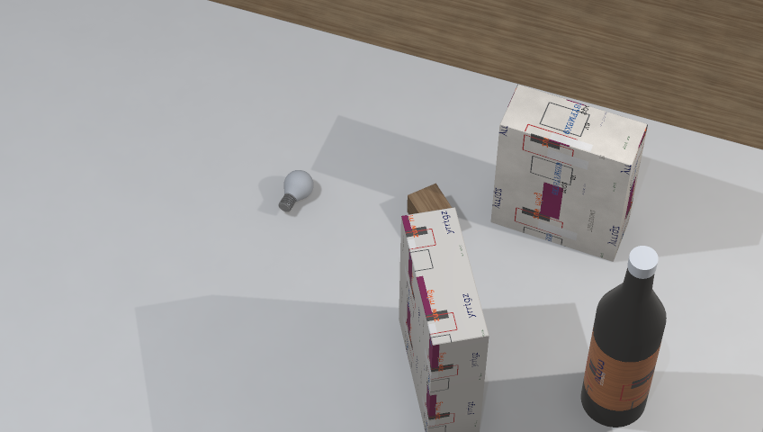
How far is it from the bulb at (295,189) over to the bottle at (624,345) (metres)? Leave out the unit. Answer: 0.50
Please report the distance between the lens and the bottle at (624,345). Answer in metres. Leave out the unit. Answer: 2.08
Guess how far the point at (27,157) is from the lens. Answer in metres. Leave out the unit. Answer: 2.44
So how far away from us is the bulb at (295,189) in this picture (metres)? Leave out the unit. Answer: 2.38
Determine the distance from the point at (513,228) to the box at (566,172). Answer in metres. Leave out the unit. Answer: 0.16
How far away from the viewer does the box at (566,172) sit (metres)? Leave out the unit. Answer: 2.25
